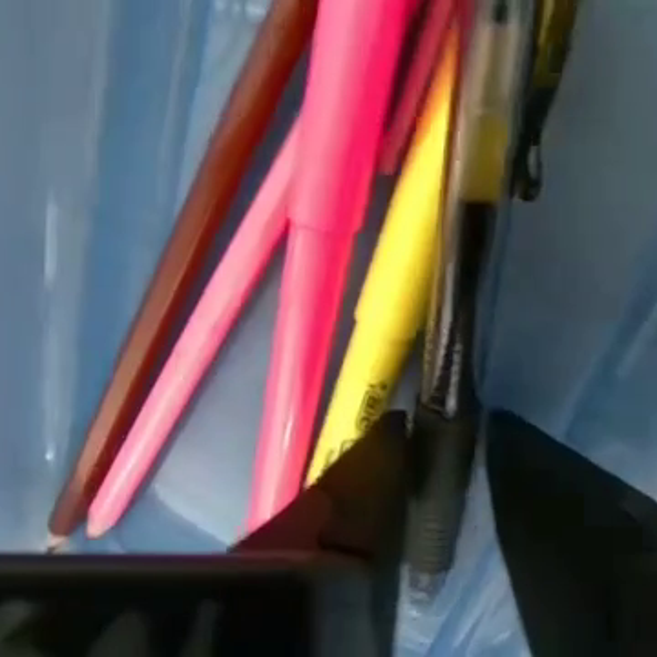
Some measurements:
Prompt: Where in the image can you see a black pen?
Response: (446, 391)

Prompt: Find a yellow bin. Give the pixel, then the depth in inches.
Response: I can't answer that: there isn't a yellow bin in the photo.

